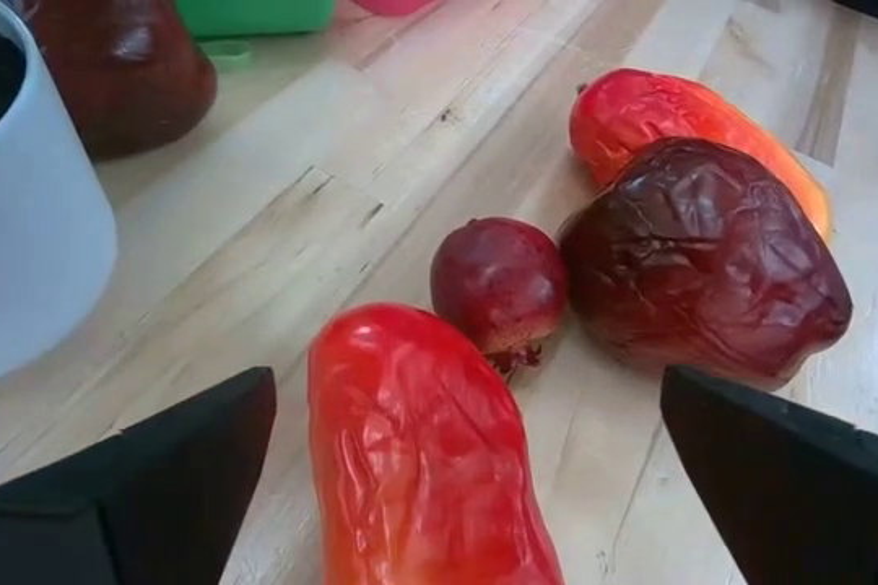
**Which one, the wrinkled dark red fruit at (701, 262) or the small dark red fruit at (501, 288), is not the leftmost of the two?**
the wrinkled dark red fruit

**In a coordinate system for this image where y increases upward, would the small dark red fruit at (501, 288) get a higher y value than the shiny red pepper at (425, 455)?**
yes

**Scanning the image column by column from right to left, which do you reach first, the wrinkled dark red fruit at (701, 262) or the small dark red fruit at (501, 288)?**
the wrinkled dark red fruit

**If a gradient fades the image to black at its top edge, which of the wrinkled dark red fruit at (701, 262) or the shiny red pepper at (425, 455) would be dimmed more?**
the wrinkled dark red fruit

